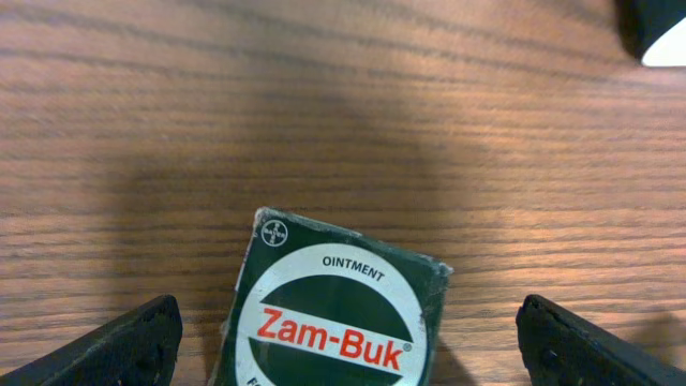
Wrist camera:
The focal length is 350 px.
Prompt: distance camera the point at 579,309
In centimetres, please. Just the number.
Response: 13.9

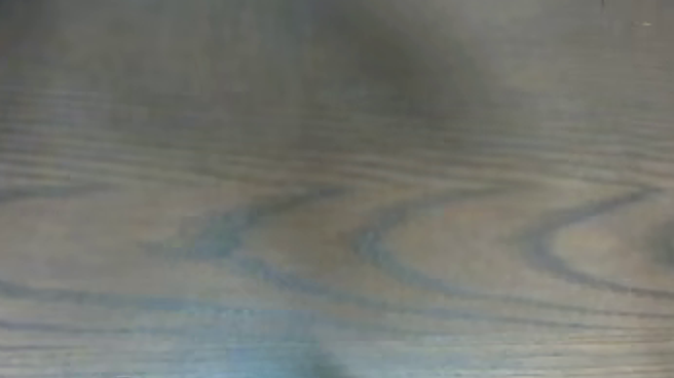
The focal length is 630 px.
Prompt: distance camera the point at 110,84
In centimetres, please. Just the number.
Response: 42.3

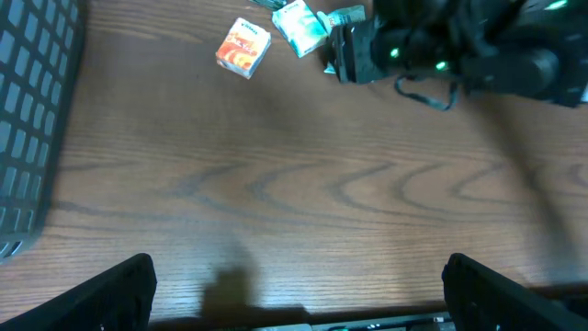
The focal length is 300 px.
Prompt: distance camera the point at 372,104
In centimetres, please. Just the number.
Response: 46.7

